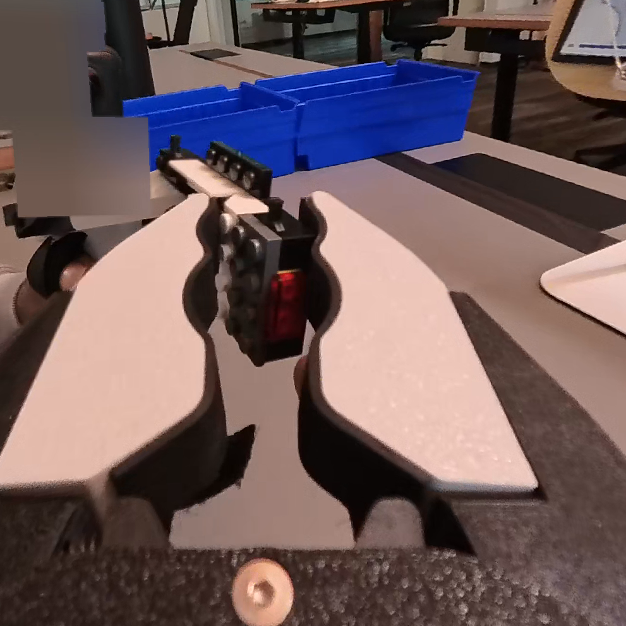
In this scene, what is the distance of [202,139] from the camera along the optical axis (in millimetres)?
615

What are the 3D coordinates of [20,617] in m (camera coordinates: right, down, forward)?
(-0.028, 0.028, 0.050)

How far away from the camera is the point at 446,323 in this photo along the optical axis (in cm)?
9.1

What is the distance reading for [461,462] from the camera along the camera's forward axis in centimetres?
7.2

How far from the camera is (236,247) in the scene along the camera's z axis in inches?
4.72

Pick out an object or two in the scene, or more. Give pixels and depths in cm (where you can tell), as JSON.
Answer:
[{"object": "black lego assembly", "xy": [249, 292], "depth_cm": 11.8}, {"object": "grey table", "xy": [476, 286]}]

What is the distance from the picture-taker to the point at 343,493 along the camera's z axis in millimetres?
81

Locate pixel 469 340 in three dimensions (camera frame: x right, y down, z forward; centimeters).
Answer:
(2.5, 0.3, 8.9)

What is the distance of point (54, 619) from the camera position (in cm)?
5.0

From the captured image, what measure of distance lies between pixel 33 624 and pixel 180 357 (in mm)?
38

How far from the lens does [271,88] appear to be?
806mm

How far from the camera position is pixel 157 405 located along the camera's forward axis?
7.4cm
